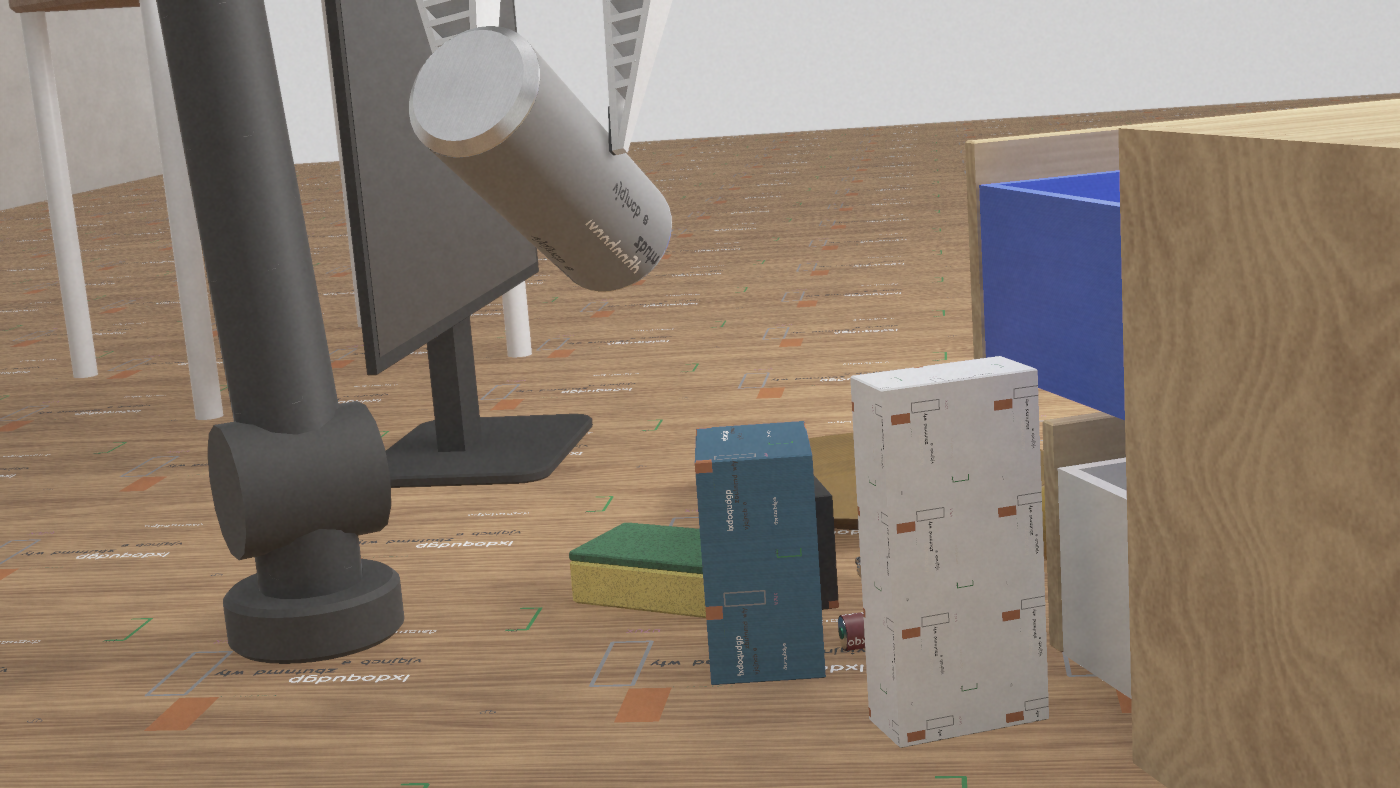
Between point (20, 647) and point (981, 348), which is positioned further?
point (20, 647)

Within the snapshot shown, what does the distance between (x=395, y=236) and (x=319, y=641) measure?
395 millimetres

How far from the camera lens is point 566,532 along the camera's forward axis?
4.327 ft

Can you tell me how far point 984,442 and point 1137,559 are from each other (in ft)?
0.315

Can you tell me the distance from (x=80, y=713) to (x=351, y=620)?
0.163 m

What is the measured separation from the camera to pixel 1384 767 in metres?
0.666

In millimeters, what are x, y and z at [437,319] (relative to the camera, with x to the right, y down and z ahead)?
(-217, -62, 1459)

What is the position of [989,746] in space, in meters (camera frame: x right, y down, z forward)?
(0.145, 0.177, 0.887)

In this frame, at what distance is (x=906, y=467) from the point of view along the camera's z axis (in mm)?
864

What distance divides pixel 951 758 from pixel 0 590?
748 mm

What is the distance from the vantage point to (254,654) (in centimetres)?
108.3

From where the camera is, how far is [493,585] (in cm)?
120.5

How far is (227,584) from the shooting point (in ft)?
4.106

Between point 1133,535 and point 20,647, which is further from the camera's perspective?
point 20,647

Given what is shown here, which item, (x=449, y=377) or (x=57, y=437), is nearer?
(x=449, y=377)

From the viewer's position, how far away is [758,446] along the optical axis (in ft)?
3.255

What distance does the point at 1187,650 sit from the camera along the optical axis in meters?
0.793
